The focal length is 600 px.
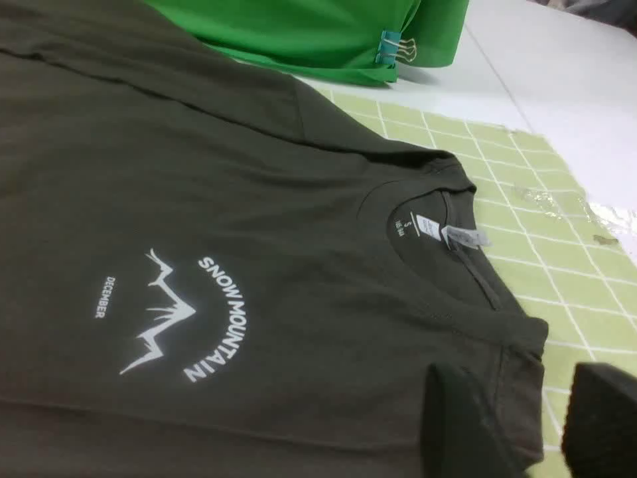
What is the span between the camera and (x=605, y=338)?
40.1cm

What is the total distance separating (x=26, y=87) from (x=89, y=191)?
0.458 ft

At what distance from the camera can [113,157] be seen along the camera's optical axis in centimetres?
41.0

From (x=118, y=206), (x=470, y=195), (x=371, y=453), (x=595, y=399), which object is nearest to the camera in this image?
(x=595, y=399)

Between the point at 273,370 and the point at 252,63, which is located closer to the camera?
the point at 273,370

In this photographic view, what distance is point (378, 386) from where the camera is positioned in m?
0.313

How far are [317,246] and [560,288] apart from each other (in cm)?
18.0

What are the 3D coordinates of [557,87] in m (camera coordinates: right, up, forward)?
(0.331, 0.209, 0.851)

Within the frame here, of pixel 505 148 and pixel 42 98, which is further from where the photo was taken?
pixel 505 148

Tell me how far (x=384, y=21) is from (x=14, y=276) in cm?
47.2

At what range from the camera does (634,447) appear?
0.088 m

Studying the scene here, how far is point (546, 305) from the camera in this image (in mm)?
414

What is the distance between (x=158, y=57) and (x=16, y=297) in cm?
32.4

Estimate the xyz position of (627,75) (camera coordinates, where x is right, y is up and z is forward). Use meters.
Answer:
(0.516, 0.273, 1.029)

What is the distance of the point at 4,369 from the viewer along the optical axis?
0.256m

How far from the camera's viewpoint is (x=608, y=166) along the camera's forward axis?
2.158 feet

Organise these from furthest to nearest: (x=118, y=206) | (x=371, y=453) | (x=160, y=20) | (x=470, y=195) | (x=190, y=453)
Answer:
(x=160, y=20) > (x=470, y=195) > (x=118, y=206) > (x=371, y=453) > (x=190, y=453)

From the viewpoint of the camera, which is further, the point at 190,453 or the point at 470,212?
the point at 470,212

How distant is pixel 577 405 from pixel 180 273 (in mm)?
263

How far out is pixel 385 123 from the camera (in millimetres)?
589

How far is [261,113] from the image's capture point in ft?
1.725

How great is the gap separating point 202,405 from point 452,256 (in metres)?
0.224

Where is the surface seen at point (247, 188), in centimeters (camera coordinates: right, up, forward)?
(-5.0, 3.6, 42.8)
